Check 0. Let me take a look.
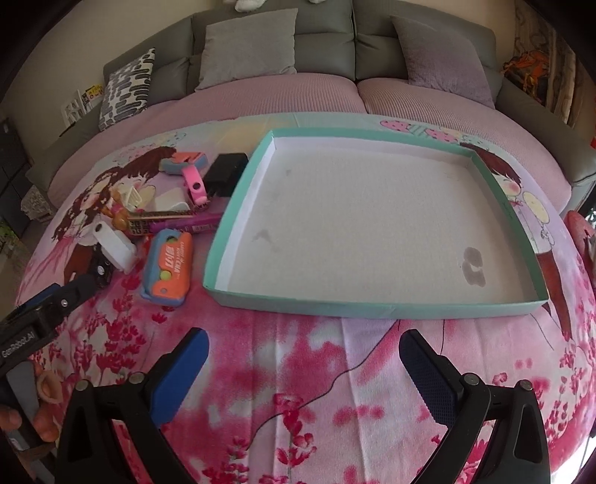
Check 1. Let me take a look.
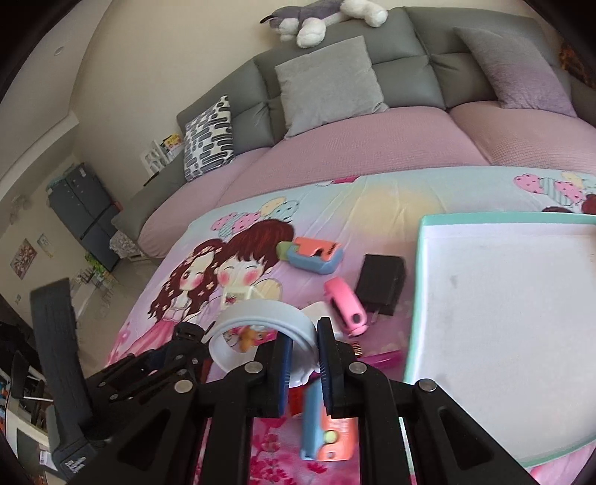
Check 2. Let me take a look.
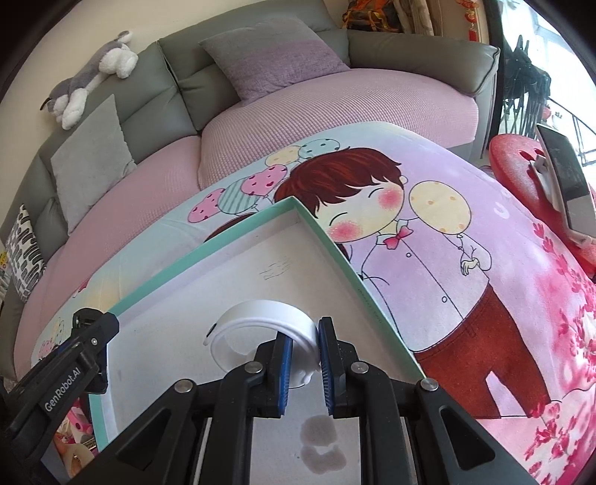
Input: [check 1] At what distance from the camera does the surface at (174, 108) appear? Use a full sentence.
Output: From where the picture was taken, the surface at (174, 108) is about 126.5 centimeters away.
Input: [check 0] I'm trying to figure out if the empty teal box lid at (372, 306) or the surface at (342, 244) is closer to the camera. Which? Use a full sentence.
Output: From the camera's viewpoint, the closer of the empty teal box lid at (372, 306) and the surface at (342, 244) is the empty teal box lid at (372, 306).
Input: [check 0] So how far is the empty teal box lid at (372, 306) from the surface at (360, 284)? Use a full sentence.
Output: Going straight from the empty teal box lid at (372, 306) to the surface at (360, 284) covers 3.8 centimeters.
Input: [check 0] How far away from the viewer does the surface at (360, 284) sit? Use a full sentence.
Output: The camera sees the surface at (360, 284) at a depth of 17.1 centimeters.
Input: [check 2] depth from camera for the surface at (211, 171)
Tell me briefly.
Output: The surface at (211, 171) is at a depth of 39.9 centimeters.
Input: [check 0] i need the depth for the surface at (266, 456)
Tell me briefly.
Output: The surface at (266, 456) is at a depth of 10.6 centimeters.
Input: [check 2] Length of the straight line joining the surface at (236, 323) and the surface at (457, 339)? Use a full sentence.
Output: The segment joining the surface at (236, 323) and the surface at (457, 339) has a length of 13.6 centimeters.
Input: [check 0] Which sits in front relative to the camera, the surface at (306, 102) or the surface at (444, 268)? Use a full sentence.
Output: Between the surface at (444, 268) and the surface at (306, 102), the nearer to the camera turns out to be the surface at (444, 268).
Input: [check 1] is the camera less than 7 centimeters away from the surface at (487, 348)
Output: no
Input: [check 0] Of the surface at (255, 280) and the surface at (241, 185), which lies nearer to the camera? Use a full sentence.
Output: From the camera's viewpoint, the closer of the surface at (255, 280) and the surface at (241, 185) is the surface at (255, 280).
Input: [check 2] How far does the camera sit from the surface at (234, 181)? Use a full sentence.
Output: The camera is separated from the surface at (234, 181) by 29.7 centimeters.
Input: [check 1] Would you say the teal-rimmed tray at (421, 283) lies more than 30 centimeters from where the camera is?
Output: no
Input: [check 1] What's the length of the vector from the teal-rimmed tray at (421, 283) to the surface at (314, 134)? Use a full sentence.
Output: Measured in 3D, the distance from the teal-rimmed tray at (421, 283) to the surface at (314, 134) is 68.1 centimeters.
